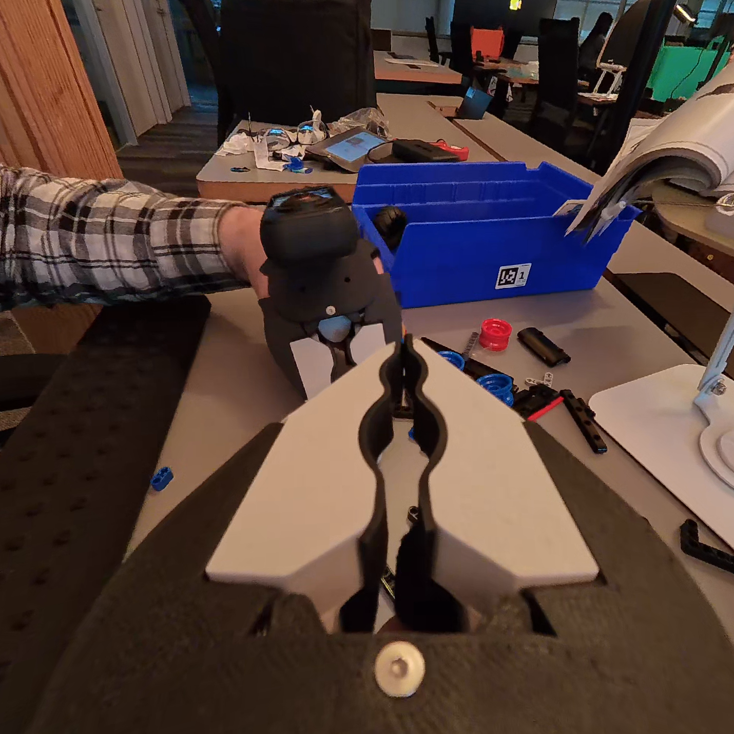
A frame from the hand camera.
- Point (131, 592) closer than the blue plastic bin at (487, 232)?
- Yes
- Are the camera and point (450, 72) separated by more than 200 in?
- No
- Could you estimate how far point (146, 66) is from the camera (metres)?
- 4.431 m
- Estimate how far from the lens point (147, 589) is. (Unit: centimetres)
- 6.3 cm
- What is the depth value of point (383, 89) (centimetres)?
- 172.4 cm
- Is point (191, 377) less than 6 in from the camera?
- No
